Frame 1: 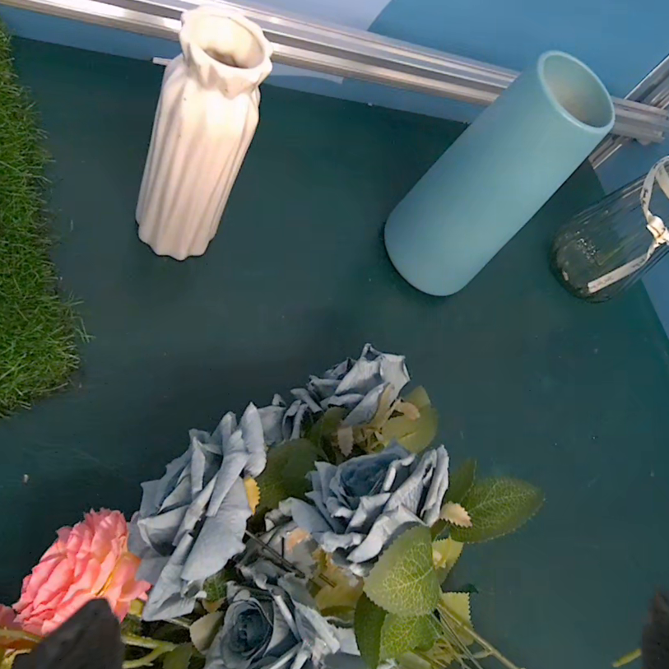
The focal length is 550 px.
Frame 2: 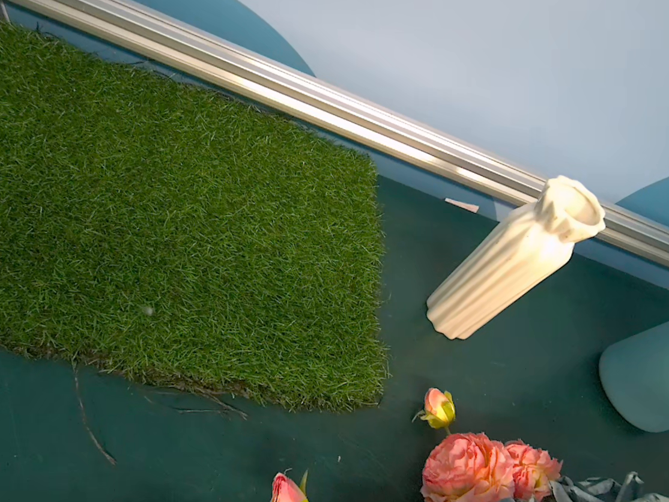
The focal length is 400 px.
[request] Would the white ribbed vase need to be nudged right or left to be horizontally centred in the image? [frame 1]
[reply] right
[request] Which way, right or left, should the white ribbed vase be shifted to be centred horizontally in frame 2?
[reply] left
